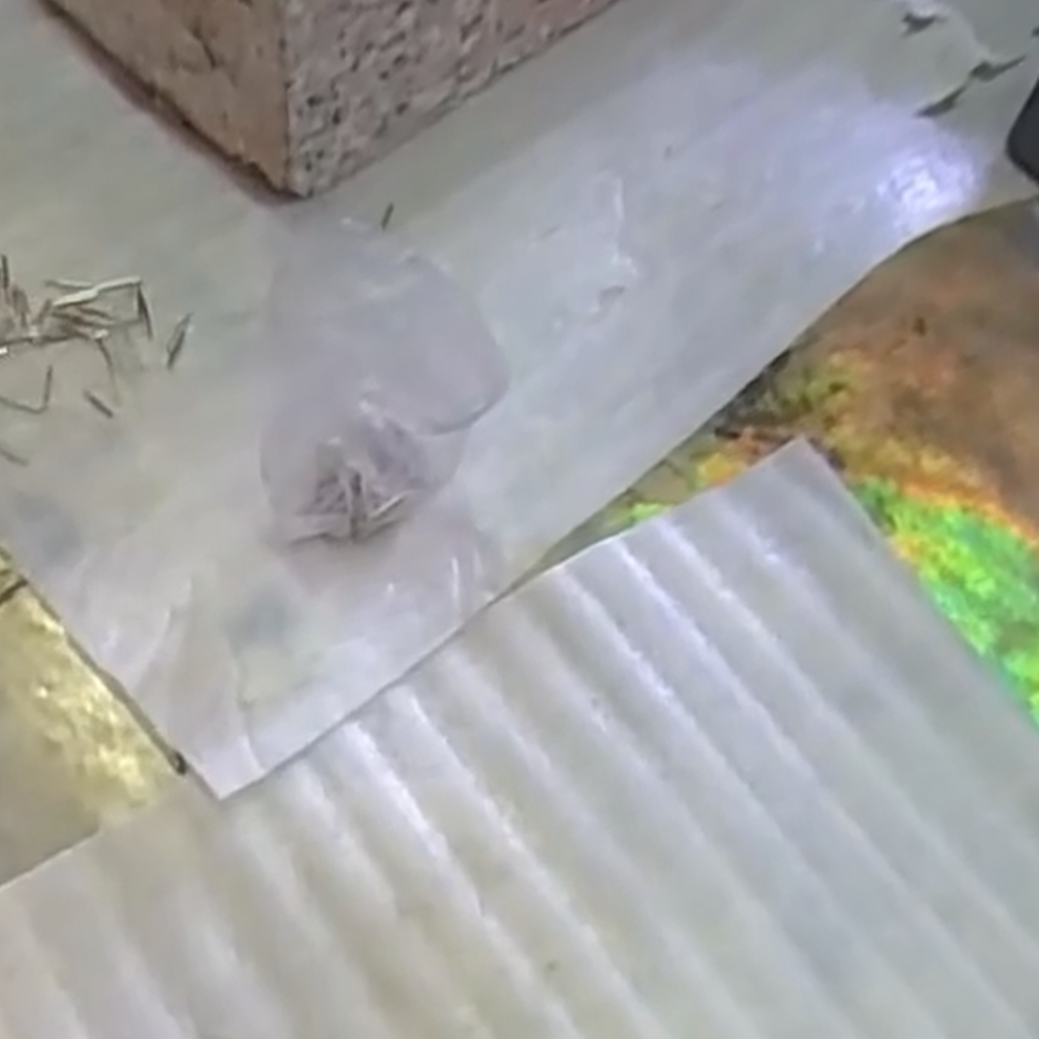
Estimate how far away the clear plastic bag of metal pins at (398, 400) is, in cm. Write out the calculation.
Opposite edges: (357, 222), (357, 541)
True span ~ 7.6 cm
Apparent span = 541 - 222 = 319 px
Focal length ~ 1370 px
Distance = focal length * true span / apparent span = 1370 * 7.6 / 319 = 32.6 cm
